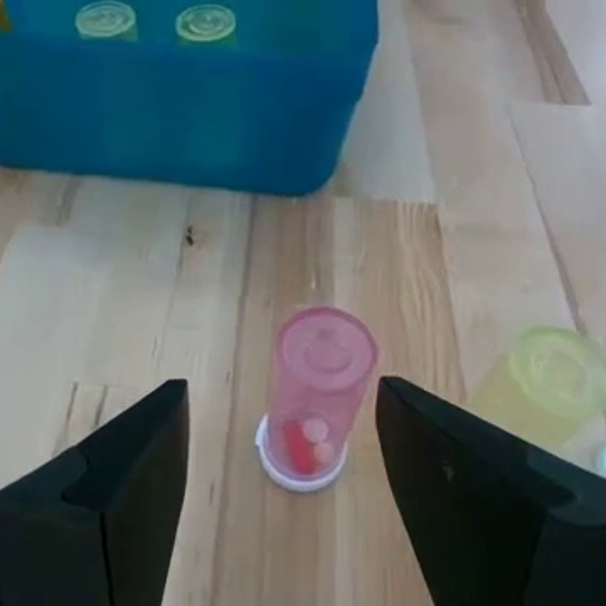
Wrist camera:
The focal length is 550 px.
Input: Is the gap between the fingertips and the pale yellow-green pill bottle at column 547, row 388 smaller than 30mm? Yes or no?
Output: No.
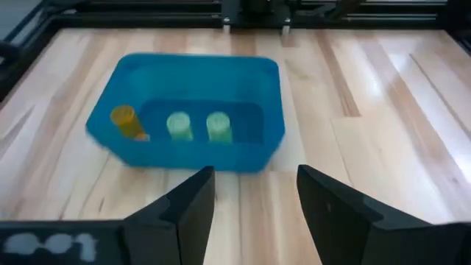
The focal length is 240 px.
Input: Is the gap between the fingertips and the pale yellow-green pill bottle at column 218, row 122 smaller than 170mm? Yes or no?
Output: Yes.
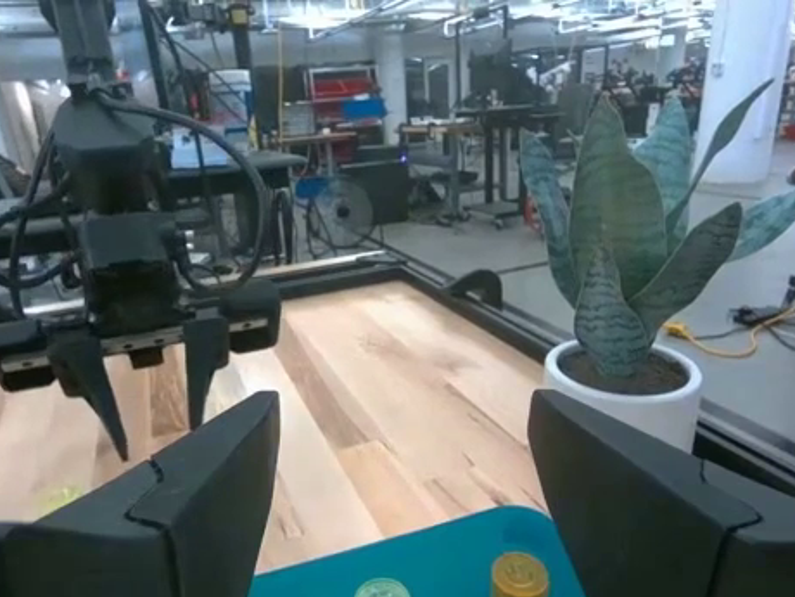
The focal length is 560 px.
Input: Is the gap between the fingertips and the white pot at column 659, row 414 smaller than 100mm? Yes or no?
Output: No.
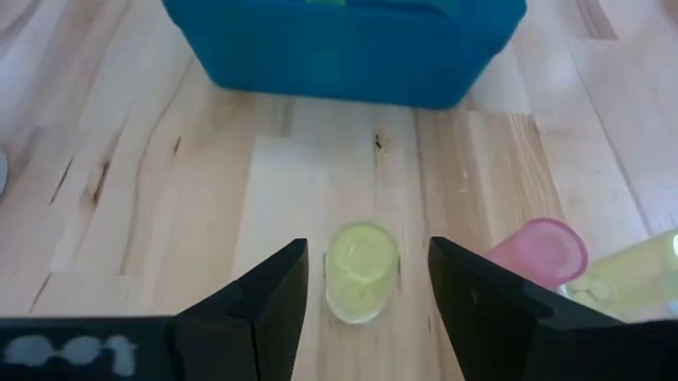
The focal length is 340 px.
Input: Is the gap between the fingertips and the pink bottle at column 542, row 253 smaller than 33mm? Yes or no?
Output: No.
